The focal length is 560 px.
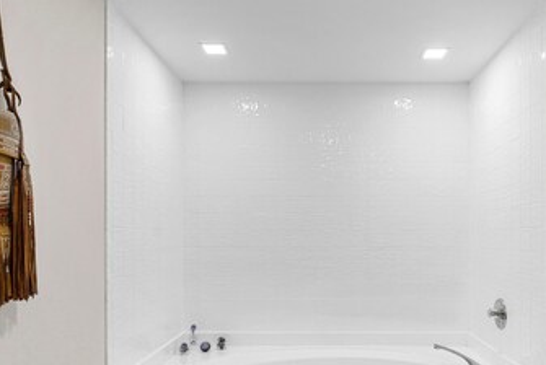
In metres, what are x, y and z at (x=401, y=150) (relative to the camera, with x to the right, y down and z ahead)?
(0.85, -0.21, 3.67)

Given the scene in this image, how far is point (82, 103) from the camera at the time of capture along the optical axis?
2.34 metres

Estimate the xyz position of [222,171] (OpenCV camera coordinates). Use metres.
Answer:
(-0.32, -0.06, 3.78)

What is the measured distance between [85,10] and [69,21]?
0.17 m

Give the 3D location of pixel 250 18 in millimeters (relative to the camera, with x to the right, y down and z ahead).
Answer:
(-95, -749, 2703)

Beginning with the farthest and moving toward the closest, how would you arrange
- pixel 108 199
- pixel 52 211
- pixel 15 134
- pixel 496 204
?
pixel 496 204
pixel 108 199
pixel 52 211
pixel 15 134

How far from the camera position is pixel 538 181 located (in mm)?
2455

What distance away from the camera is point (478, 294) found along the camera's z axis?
3.34 meters

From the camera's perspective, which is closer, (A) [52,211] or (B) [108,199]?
(A) [52,211]

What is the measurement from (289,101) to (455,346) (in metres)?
1.92

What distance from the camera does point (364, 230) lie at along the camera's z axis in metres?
3.63

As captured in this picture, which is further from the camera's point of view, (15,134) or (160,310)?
(160,310)

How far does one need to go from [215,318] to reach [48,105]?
2020 millimetres

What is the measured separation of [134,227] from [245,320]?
114 cm

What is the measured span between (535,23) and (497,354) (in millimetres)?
1705

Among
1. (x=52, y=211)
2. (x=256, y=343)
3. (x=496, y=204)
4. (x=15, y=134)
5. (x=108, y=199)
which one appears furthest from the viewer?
(x=256, y=343)

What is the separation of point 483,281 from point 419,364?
63cm

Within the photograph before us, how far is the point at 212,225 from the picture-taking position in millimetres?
3742

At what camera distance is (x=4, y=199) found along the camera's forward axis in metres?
1.67

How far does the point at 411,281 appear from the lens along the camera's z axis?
3570mm

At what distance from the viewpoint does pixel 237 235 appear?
372 centimetres

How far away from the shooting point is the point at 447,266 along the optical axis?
356cm

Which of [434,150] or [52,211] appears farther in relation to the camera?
[434,150]
